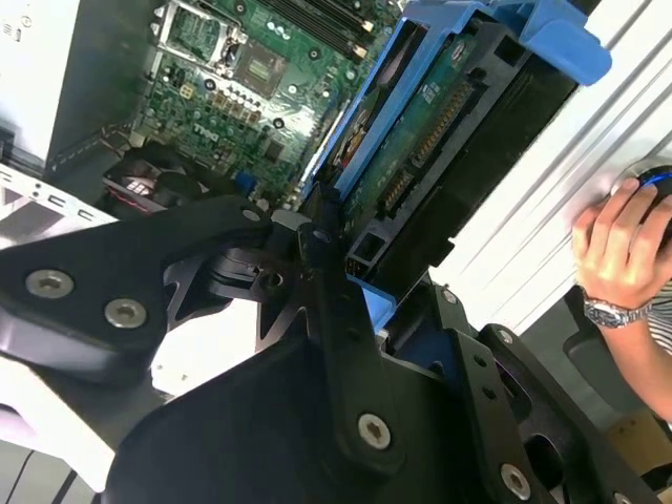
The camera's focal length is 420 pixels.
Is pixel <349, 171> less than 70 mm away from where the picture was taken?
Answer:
no
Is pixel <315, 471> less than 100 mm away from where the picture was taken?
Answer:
yes
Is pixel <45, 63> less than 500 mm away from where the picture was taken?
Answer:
yes
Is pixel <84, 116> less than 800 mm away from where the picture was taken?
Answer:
yes
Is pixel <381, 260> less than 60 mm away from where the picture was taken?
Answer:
no
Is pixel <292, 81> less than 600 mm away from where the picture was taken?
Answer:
yes
